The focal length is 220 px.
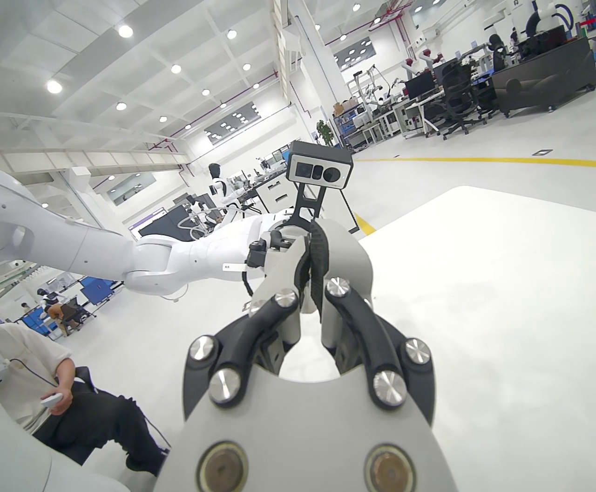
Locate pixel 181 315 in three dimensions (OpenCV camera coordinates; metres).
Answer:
(-1.571, 1.011, 2.803)

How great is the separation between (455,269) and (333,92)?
19.132 ft

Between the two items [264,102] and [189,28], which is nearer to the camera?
[189,28]

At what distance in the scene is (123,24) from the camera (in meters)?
2.70

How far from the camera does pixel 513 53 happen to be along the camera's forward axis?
289.2 centimetres

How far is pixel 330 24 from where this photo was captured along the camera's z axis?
5.55 meters

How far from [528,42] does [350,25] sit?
4.85m

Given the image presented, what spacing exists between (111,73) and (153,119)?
2.11m

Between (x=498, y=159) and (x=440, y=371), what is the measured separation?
2934 mm

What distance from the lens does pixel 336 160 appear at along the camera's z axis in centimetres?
21.8

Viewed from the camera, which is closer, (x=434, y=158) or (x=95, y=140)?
(x=434, y=158)

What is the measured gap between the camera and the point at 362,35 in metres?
5.89

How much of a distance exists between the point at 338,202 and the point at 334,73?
170.05 inches

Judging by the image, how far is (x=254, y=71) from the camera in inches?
234.96

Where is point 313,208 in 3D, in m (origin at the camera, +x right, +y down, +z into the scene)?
(0.014, -0.038, 0.285)

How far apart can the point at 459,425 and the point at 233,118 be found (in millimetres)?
7616

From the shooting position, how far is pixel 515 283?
0.909 ft

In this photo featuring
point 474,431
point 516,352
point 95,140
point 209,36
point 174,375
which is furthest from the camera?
point 95,140

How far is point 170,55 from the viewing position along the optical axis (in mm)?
3900

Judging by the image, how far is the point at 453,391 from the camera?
217 mm

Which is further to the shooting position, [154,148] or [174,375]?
[154,148]

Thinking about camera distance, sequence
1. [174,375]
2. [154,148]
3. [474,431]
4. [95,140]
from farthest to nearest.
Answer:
[154,148] > [95,140] > [174,375] > [474,431]

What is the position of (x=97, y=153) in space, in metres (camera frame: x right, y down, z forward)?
(-5.054, -2.082, 5.042)
